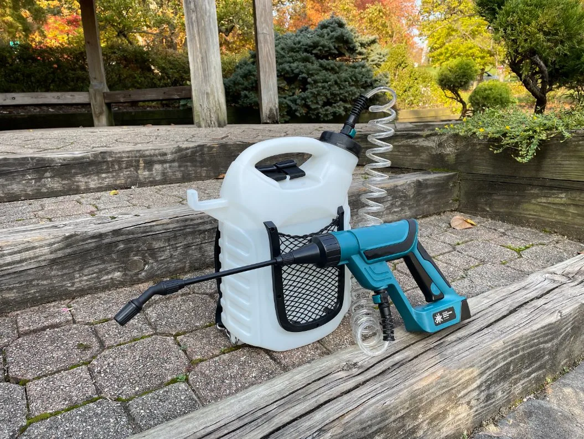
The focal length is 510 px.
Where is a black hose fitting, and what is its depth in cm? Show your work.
Location: (384, 314)
Opposite edges: (380, 290), (390, 341)
Size in pixels = sqrt((390 - 380)^2 + (341 - 290)^2) = 52 px
True size ≈ 10.0 cm
Depth = focal length * true size / size in pixels = 510 * 10.0 / 52 = 98.1 cm
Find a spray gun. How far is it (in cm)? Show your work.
Location: (365, 271)
Opposite edges: (126, 304), (465, 298)
Size in pixels = sqrt((465 - 126)^2 + (304 - 298)^2) = 339 px
True size ≈ 66.2 cm
Depth = focal length * true size / size in pixels = 510 * 66.2 / 339 = 99.6 cm
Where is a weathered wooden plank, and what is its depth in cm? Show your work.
Location: (148, 95)
Opposite edges: (104, 97), (191, 91)
Size in pixels = sqrt((191 - 104)^2 + (97 - 91)^2) = 87 px
True size ≈ 76.6 cm
Depth = focal length * true size / size in pixels = 510 * 76.6 / 87 = 449.0 cm
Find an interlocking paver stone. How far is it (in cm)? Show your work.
Location: (138, 367)
Opposite edges: (94, 378), (184, 354)
Size in pixels = sqrt((184 - 94)^2 + (378 - 354)^2) = 93 px
True size ≈ 19.8 cm
Depth = focal length * true size / size in pixels = 510 * 19.8 / 93 = 108.6 cm
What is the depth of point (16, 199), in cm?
175.6
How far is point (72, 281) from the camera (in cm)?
131.8
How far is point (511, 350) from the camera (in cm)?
107.7
